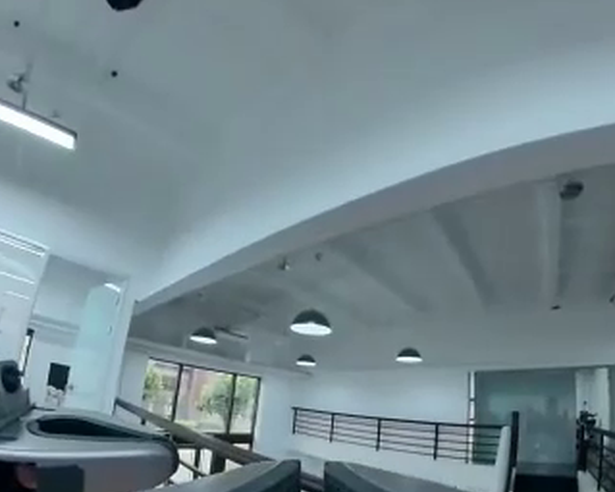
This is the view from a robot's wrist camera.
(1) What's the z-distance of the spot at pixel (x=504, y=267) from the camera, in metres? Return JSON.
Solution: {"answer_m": 4.310}
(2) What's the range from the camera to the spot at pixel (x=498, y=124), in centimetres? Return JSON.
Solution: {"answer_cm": 103.2}
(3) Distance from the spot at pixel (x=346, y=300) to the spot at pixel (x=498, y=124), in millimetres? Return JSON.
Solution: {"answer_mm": 5330}
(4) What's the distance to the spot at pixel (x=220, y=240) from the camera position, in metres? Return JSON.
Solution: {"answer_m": 2.192}
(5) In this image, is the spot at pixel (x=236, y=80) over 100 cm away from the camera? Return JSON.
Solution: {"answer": true}
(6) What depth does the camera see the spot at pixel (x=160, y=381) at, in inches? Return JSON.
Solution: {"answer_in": 238.1}
